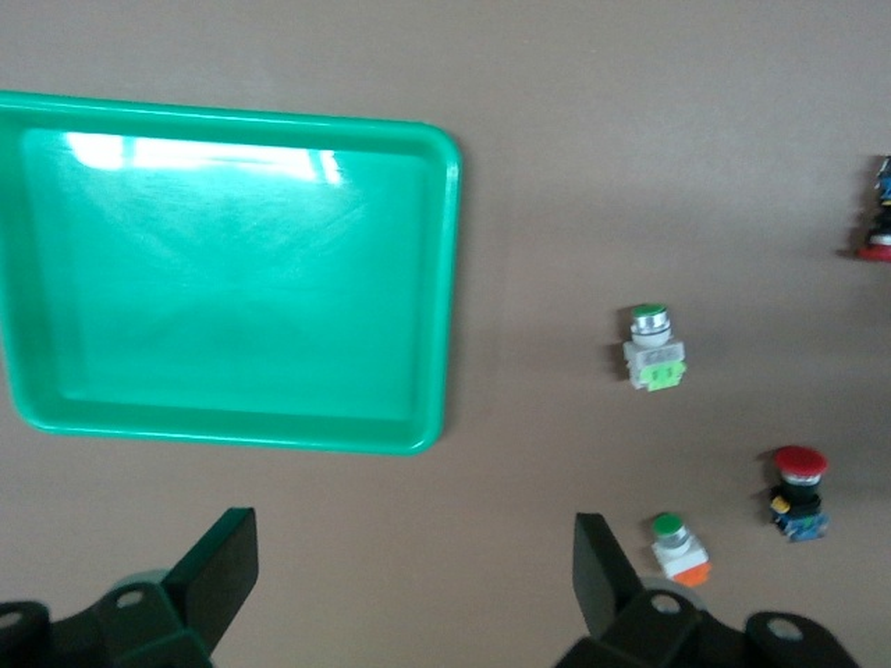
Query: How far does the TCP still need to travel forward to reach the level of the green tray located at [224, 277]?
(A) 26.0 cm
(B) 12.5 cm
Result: A
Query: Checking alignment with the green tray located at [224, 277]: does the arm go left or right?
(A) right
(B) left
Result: B
